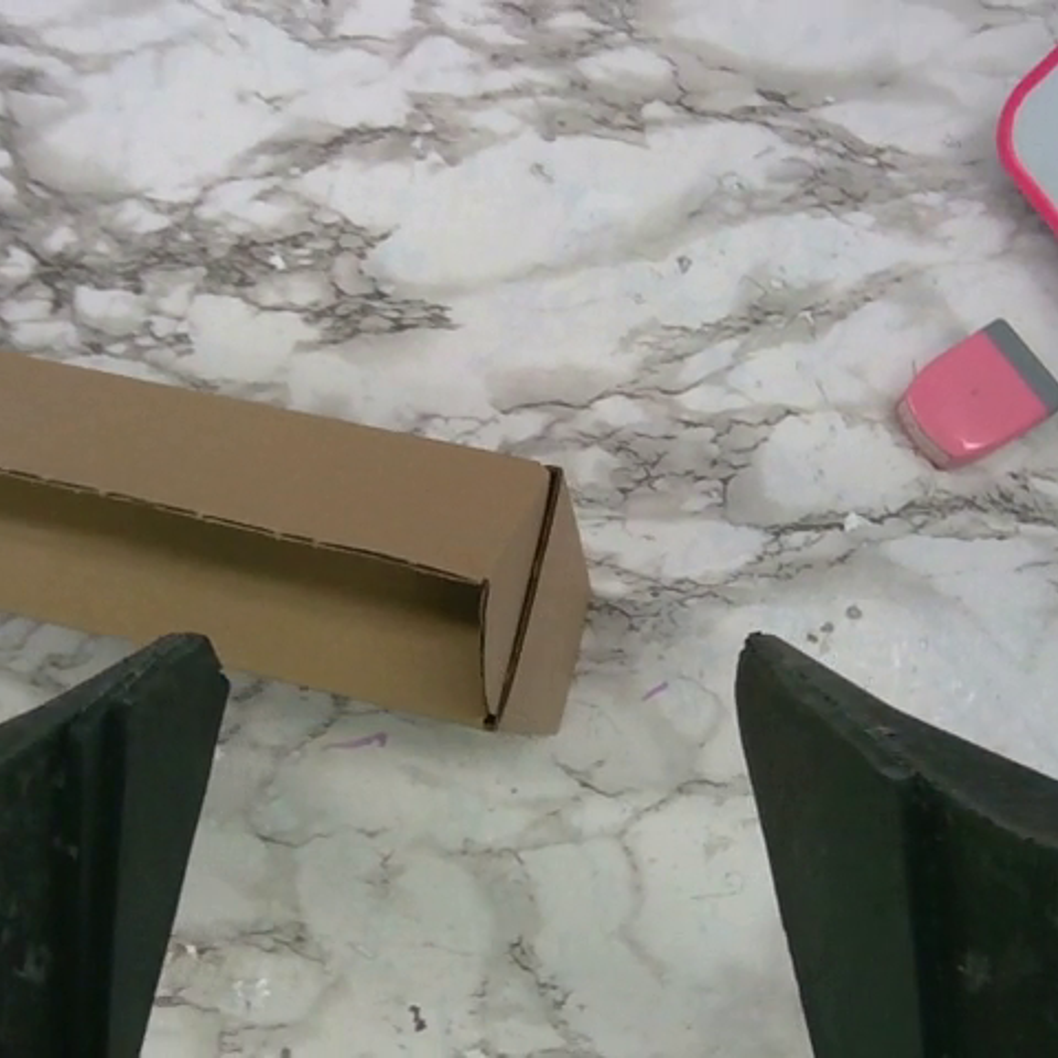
If the left half of the photo were blacked out, could you still see the pink eraser? yes
Which direction of camera yaw, right or left, would take the pink eraser farther from the middle of the image? left
